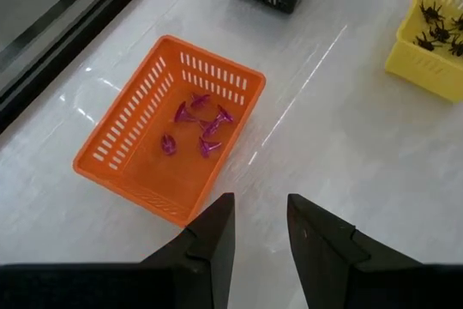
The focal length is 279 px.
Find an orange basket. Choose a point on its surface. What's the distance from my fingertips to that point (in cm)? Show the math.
Where the fingertips would meet: at (262, 206), depth ≈ 11.0 cm
Orange basket: at (123, 146), depth ≈ 27.5 cm
Forward = object depth − fingertip depth = 27.5 − 11.0 = 16.5 cm
Right of the fingertips ≈ -12.2 cm
Down from the fingertips ≈ -3.0 cm
Total distance = √(forward² + right² + down²) = √(16.5² + (-12.2)² + (-3.0)²) = 20.7 cm
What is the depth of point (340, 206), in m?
0.28
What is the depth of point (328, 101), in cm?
31.1
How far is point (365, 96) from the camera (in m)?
0.31
